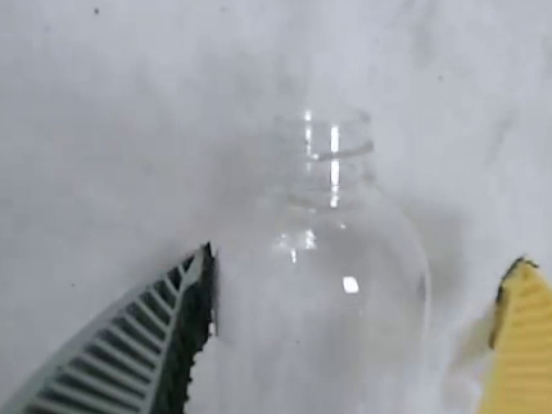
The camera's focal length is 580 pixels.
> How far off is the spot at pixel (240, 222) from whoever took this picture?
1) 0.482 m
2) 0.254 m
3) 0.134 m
3)
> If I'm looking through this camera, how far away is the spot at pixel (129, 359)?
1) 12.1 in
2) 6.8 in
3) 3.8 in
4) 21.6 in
3)
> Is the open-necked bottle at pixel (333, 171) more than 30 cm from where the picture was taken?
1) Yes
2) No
2)
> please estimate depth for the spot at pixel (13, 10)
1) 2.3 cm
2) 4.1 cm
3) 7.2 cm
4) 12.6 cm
4)
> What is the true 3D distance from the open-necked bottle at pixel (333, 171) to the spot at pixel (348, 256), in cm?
1.9 cm
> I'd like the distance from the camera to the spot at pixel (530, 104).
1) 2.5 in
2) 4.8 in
2)
